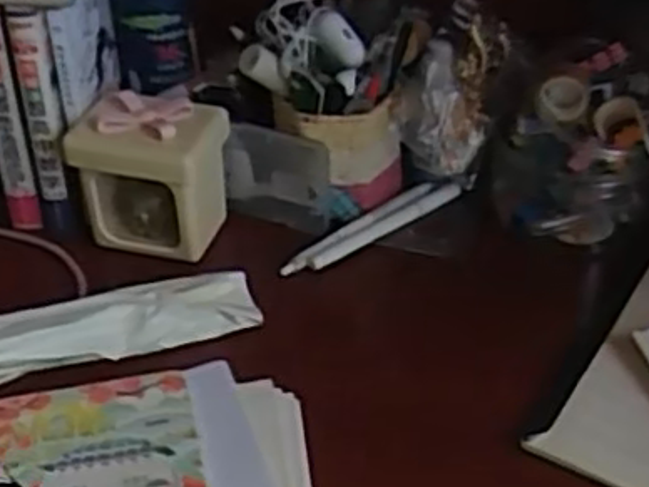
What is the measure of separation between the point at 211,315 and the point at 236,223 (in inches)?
4.52

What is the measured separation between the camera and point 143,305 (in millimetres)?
617

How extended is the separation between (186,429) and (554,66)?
34.7 centimetres

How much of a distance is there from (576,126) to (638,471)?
244mm

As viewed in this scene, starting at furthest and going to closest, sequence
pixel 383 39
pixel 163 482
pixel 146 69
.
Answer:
pixel 146 69, pixel 383 39, pixel 163 482

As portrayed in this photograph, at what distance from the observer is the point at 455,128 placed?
2.304 feet

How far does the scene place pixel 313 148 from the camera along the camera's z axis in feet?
2.24

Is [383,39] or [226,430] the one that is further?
[383,39]

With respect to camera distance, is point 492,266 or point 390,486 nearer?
point 390,486

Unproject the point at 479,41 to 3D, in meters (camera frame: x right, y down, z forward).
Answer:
(0.111, -0.146, 0.714)

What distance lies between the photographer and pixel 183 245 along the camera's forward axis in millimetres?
676

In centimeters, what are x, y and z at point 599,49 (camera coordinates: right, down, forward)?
(18.6, -13.1, 66.6)

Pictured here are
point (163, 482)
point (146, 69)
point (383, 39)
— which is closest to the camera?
point (163, 482)

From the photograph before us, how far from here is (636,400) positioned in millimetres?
570

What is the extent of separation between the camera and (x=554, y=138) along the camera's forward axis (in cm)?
67.2

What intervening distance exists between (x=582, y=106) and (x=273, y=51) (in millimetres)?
213

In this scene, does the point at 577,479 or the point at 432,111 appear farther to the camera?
the point at 432,111

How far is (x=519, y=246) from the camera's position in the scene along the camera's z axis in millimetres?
684

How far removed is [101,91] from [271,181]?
0.435 ft

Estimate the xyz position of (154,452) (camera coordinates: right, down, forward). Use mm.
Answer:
(-89, 110, 529)

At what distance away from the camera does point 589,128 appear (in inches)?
26.01

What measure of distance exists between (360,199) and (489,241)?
9.6 cm

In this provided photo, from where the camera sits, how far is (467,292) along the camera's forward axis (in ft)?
2.14
